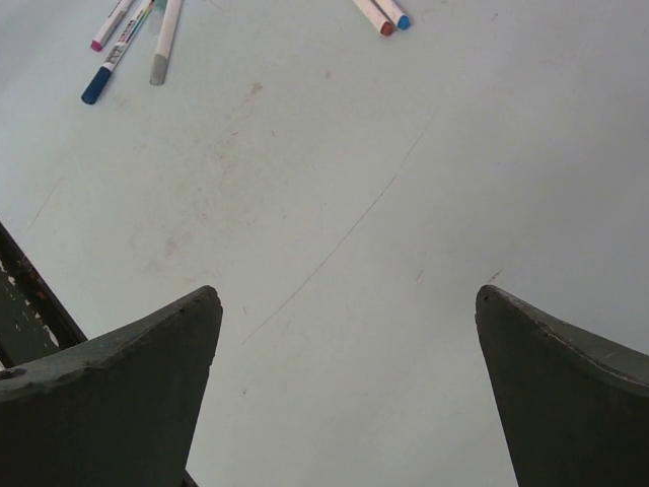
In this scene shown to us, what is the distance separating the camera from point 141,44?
47.5cm

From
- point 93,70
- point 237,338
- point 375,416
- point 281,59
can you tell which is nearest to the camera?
point 375,416

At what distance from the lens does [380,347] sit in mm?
332

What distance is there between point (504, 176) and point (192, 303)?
11.79 inches

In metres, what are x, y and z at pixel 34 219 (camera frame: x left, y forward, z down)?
(0.279, 0.433, -0.023)

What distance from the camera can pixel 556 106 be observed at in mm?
360

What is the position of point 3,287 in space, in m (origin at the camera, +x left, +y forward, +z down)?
(0.296, 0.415, 0.041)

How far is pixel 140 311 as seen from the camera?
382mm

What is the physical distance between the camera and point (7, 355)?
0.394 m

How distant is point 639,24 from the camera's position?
1.204ft

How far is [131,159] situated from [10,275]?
154 millimetres

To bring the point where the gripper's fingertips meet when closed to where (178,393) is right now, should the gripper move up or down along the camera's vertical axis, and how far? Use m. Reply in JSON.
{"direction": "down", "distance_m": 0.021}

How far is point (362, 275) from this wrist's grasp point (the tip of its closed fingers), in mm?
204

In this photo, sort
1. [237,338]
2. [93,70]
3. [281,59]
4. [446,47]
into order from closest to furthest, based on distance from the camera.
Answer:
[237,338], [446,47], [281,59], [93,70]

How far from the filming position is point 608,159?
0.338 meters

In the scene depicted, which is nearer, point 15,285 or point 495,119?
point 495,119

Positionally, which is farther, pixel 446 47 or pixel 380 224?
pixel 446 47

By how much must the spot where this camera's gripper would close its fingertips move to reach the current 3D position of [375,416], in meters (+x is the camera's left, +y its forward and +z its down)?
(-0.031, 0.169, 0.109)

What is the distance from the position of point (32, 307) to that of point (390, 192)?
33.6 cm

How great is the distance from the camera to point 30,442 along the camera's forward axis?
2.56 inches

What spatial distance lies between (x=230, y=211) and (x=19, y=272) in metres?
0.213

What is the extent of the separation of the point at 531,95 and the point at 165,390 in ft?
1.234

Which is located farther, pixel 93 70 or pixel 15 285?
pixel 93 70

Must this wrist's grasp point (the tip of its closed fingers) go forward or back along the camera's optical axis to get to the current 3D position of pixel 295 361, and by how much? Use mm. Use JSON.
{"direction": "forward", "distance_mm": 193}

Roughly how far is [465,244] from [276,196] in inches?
6.56

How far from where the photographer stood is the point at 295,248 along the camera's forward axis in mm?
370

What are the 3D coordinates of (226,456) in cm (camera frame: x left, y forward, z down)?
(7.4, 33.2, 16.1)
